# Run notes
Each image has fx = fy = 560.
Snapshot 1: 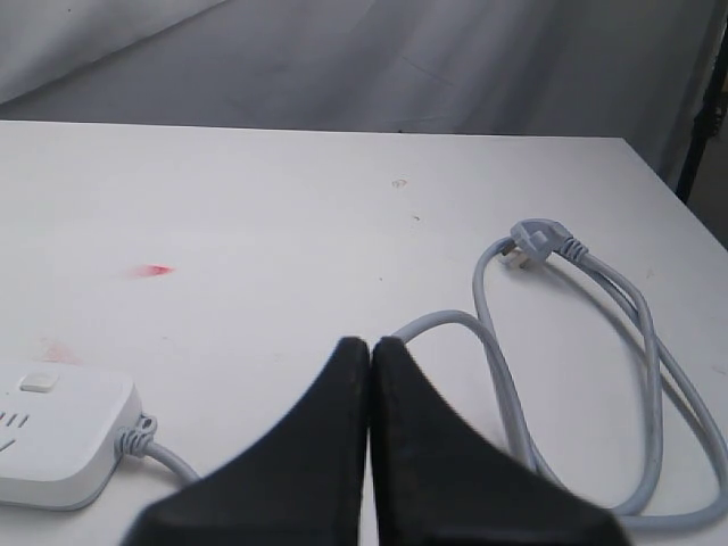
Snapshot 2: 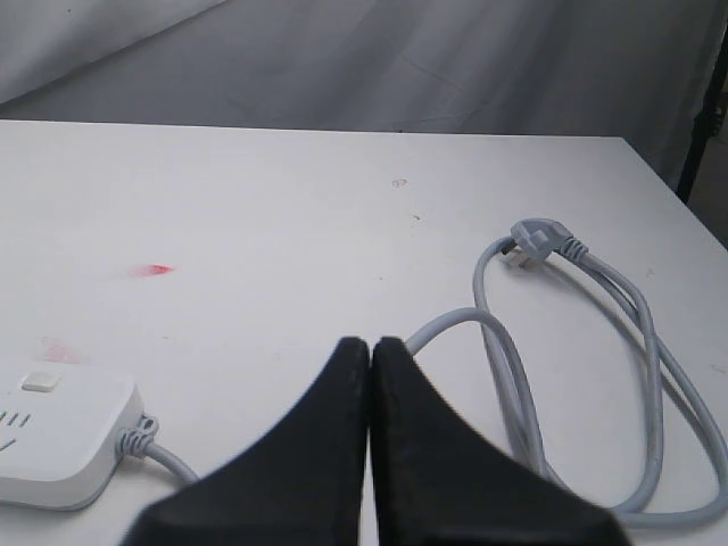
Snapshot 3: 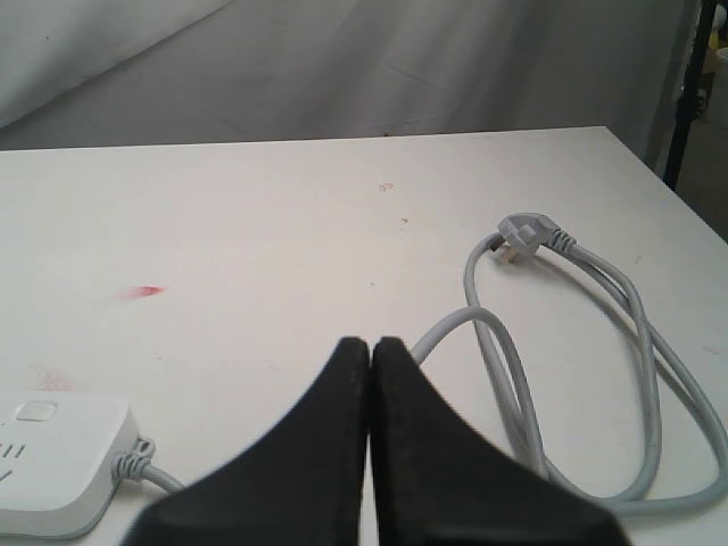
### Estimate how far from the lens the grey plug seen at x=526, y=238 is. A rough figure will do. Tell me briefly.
Roughly 17 inches from the viewpoint.

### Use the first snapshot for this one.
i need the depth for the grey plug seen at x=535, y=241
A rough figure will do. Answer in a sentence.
That's 17 inches.

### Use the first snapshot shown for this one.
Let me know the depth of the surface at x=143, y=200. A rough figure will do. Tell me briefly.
21 inches or so.

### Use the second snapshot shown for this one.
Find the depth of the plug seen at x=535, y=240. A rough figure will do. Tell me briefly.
About 17 inches from the camera.

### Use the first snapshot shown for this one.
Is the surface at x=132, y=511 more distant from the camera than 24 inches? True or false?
false

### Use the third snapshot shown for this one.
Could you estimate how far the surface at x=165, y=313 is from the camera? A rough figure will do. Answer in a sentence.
It's about 16 inches away.

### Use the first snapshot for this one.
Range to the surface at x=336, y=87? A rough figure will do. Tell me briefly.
36 inches.

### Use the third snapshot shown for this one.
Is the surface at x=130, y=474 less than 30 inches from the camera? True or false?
true

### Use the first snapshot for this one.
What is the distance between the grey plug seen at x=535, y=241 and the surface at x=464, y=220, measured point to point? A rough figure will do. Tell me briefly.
Best guess: 4 inches.

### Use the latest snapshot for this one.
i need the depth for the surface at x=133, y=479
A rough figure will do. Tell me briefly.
12 inches, roughly.

